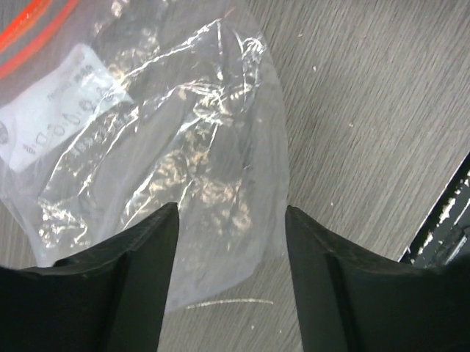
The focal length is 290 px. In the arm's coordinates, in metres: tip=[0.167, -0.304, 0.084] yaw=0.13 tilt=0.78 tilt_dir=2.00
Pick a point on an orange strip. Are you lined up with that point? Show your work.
Orange strip: pixel (53, 27)
Where the gripper would land, going straight down: (257, 187)
Offset right in the picture ≈ -0.172 m
Offset up in the picture ≈ 0.125 m
Picture right, in the arm's axes = (cos(yaw), sin(yaw)) = (cos(0.13), sin(0.13)) = (0.992, 0.130)
Picture up, in the arm's axes = (-sin(yaw), cos(yaw)) = (-0.130, 0.992)
Move = offset right × picture right + offset up × picture up = -0.172 × (0.992, 0.130) + 0.125 × (-0.130, 0.992) = (-0.187, 0.102) m
New position = tip + move = (0.167, -0.304) + (-0.187, 0.102) = (-0.020, -0.202) m
Distance to move = √((-0.187)² + 0.102²) = 0.213 m
Lined up (within 0.02 m)? 0.213 ≥ 0.02, so no
